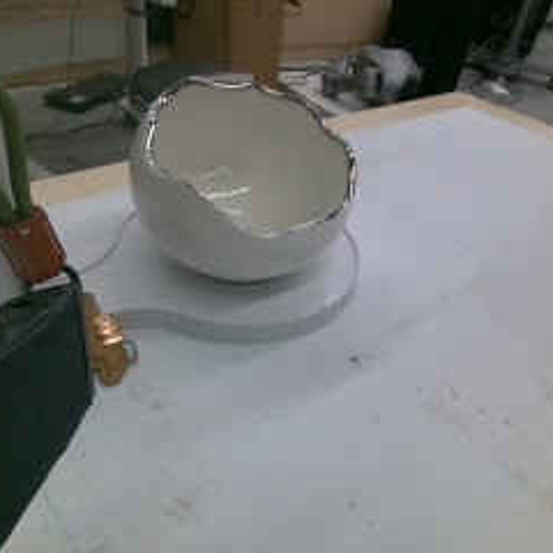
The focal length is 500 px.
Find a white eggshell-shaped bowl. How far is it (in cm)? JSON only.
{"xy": [243, 167], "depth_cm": 34.7}
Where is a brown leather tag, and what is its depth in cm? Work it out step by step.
Location: (28, 243)
Endpoints: (11, 257), (54, 235)
Apparent span = √((54 − 11)² + (257 − 235)²) = 48 px
True span ≈ 2.1 cm
Distance from the camera = focal length × true span ÷ apparent span = 500 × 2.1 ÷ 48 = 21.9 cm
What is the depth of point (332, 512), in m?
0.221
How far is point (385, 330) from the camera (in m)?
0.320
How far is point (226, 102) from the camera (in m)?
0.314
